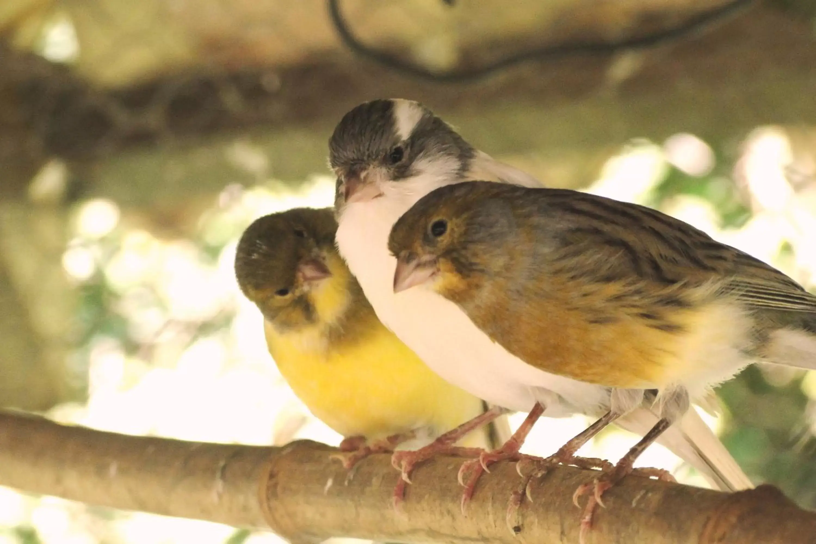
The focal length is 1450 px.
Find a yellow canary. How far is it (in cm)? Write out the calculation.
Location: (343, 342)
Edge pixels: (247, 228), (490, 448)
Apparent span = √((490 − 247)² + (448 − 228)²) = 328 px
Real span ≈ 6.9 cm
Depth = focal length × real span / apparent span = 1450 × 6.9 / 328 = 30.5 cm
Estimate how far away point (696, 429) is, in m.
0.285
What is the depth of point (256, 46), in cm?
41.0
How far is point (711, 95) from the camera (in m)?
0.369
